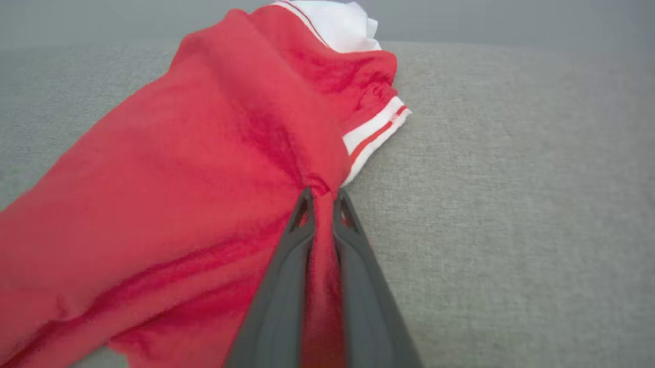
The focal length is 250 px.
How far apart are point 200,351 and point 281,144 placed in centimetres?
9.9

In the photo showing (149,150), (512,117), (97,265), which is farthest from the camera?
(512,117)

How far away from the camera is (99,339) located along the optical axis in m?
0.106

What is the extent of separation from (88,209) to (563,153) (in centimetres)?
26.0

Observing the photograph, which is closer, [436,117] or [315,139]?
[315,139]

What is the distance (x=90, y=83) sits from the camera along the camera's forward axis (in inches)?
7.70

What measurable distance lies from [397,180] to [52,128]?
0.244m

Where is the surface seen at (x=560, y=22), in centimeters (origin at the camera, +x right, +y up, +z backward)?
(35.2, 23.9, -35.7)

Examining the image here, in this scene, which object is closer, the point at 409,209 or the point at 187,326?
the point at 187,326

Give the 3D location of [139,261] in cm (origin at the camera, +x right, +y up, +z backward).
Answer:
(-8.2, -3.5, -10.8)

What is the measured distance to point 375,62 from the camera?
16.9 centimetres

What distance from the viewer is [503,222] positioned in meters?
0.130

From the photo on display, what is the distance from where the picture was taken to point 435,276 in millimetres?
119

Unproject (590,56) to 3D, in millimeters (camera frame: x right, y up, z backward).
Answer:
(218, 103, -195)

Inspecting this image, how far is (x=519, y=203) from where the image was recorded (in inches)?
5.29

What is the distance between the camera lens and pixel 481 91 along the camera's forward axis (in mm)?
173

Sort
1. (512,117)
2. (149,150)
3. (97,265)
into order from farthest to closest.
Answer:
(512,117)
(149,150)
(97,265)

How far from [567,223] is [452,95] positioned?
0.101m

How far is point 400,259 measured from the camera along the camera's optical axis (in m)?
0.123

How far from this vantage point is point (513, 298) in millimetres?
114

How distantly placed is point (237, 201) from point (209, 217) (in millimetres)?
15

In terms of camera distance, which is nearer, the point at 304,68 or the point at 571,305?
the point at 571,305

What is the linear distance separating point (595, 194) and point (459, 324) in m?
0.112
